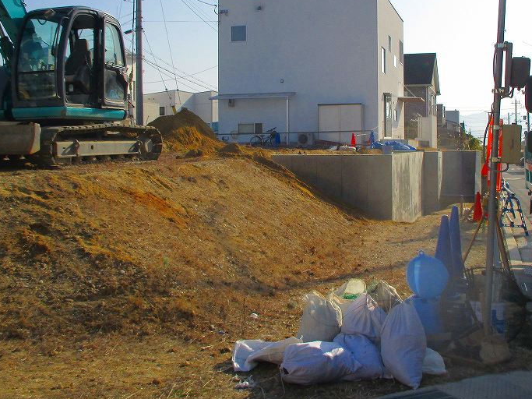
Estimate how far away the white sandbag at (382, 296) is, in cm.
573.8
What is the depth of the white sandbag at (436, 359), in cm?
512.9
